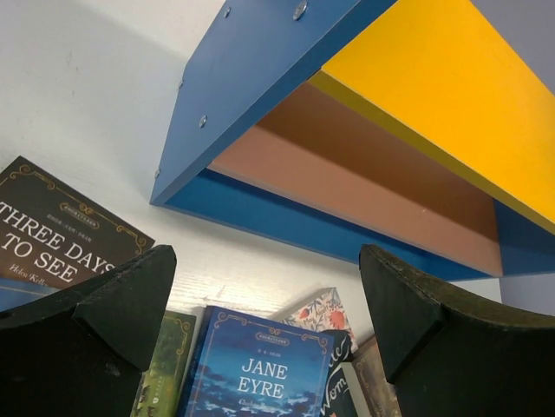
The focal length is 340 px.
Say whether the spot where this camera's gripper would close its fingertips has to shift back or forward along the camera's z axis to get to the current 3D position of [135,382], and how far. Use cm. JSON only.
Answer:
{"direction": "back", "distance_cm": 4.0}

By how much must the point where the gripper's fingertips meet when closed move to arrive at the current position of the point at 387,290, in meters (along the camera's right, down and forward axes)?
(0.042, 0.010, -0.037)

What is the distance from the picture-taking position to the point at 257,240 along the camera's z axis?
445mm

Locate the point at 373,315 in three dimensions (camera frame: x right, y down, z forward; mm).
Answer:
(36, 39, 130)

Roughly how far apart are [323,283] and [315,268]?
2.6 cm

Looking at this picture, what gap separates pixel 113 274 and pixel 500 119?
1.060 ft

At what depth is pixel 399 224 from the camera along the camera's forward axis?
15.49 inches

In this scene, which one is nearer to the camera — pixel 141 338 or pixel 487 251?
pixel 141 338

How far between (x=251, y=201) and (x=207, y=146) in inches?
7.58

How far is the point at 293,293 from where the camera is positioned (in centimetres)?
45.5

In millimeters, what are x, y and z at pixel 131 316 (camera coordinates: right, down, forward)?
(-47, 32, 106)

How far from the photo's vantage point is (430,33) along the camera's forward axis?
9.83 inches

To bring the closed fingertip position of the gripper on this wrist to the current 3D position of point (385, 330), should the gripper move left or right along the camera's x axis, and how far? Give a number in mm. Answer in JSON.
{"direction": "right", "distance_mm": 42}

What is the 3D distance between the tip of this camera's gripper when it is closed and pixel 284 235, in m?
0.308

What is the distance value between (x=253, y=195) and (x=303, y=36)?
28.7 cm

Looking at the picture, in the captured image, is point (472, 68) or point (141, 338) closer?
point (141, 338)

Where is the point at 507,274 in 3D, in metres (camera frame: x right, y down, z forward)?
(0.350, 0.095, 0.515)

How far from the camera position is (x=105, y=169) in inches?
13.91

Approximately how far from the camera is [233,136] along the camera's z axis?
0.232 metres

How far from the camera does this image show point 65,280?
303mm

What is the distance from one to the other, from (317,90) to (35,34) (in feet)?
0.980

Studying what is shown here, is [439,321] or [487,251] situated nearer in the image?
[439,321]

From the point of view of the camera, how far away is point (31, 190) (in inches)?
12.05

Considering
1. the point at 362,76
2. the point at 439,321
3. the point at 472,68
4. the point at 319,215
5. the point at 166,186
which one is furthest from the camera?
the point at 319,215

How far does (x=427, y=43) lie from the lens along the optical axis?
0.798ft

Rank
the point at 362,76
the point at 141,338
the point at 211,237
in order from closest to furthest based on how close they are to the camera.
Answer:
the point at 141,338 → the point at 362,76 → the point at 211,237

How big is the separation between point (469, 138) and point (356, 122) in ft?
0.483
